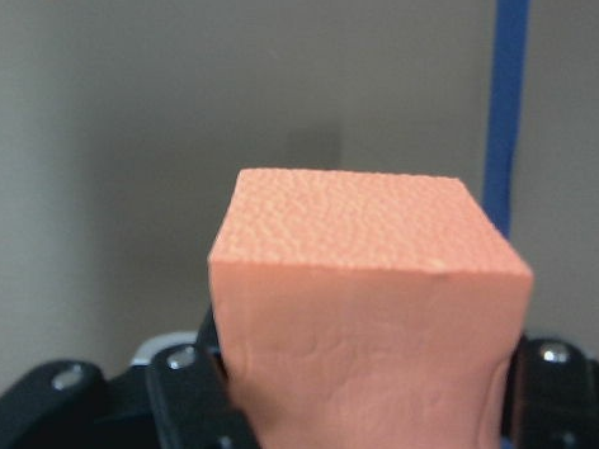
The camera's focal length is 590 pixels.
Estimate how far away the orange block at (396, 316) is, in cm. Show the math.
Actual size ≈ 5.5 cm
Opposite edges: (215, 316), (523, 316)
Apparent size = 523 − 215 = 308 px
Depth = focal length × actual size / apparent size = 590 × 5.5 / 308 = 10.5 cm
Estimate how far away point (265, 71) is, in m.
0.205
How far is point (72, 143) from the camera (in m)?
0.212
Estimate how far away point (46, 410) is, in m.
0.093
